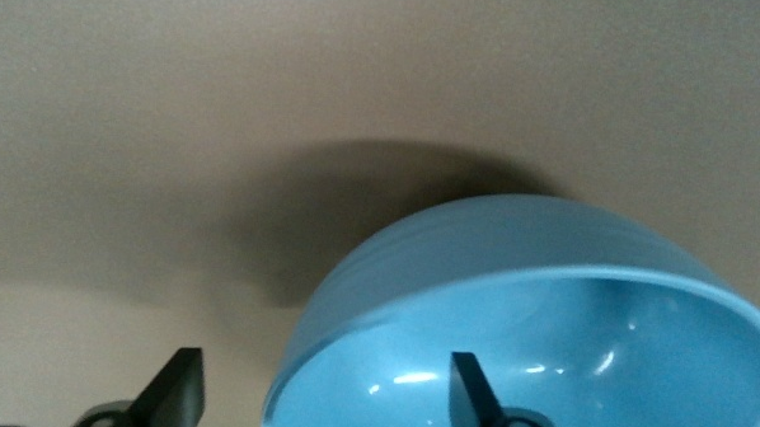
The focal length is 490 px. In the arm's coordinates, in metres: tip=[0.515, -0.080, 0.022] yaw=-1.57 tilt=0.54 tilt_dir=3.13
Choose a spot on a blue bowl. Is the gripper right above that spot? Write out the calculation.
Blue bowl: pixel (597, 328)
Where the gripper would land: (326, 383)
Offset right in the picture ≈ 0.093 m
Offset up in the picture ≈ 0.010 m
Picture right, in the arm's axes = (cos(yaw), sin(yaw)) = (cos(-1.57), sin(-1.57)) = (0.001, -1.000)
Picture up, in the arm's axes = (-sin(yaw), cos(yaw)) = (1.000, 0.001)
Move = offset right · picture right + offset up · picture up = 0.093 · (0.001, -1.000) + 0.010 · (1.000, 0.001) = (0.010, -0.093) m
New position = tip + move = (0.515, -0.080) + (0.010, -0.093) = (0.525, -0.173) m
Length of the move = √(0.010² + (-0.093)²) = 0.094 m
Lined up (within 0.02 m)? 0.094 ≥ 0.02, so no
